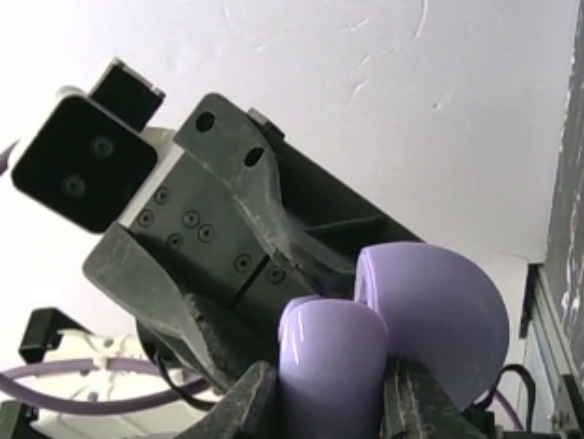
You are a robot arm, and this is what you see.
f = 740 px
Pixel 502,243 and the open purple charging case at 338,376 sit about 27.4 inches from each other.
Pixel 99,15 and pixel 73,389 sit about 18.1 inches from each other.
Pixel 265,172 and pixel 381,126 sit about 22.1 inches from each other.
